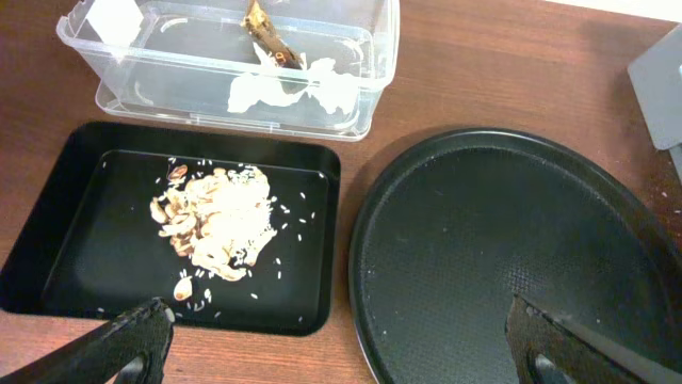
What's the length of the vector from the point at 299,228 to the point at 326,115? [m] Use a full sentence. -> The Euclidean distance from the point at 299,228 to the point at 326,115 measures 0.130m.
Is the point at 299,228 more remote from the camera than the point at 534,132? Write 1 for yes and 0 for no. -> 0
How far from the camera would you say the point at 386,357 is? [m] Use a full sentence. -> The z-distance from the camera to the point at 386,357 is 0.317m.
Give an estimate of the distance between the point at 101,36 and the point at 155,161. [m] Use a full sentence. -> The distance separating the point at 101,36 and the point at 155,161 is roughly 0.137m.
